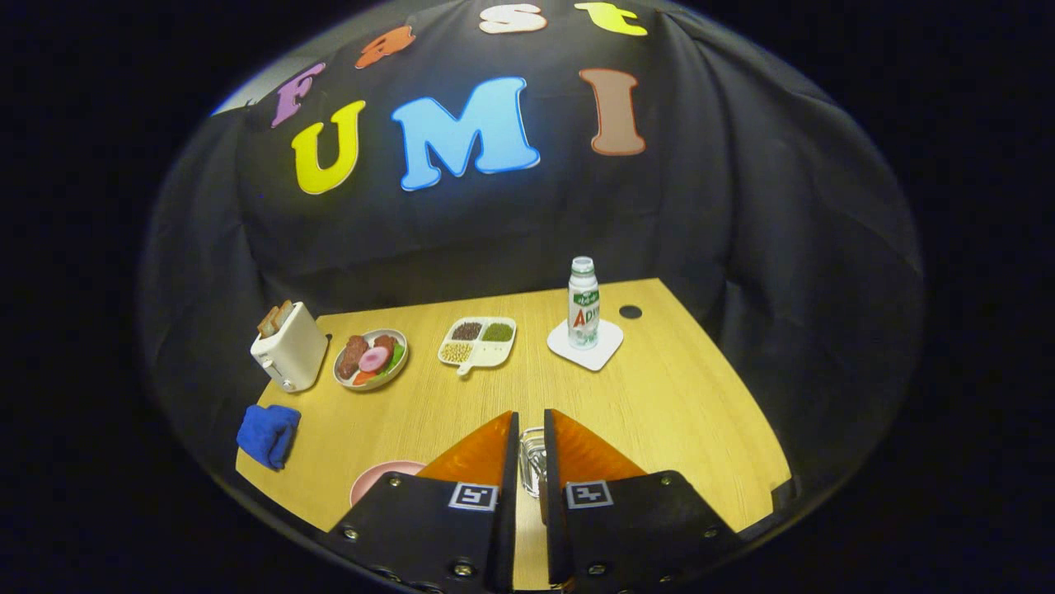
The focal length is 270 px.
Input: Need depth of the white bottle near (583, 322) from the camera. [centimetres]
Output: 48.3 cm.
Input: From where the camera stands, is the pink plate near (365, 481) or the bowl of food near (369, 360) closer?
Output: The pink plate.
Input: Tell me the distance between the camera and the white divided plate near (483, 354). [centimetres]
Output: 53.2 cm.
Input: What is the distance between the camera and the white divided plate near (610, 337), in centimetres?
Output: 53.7 cm.
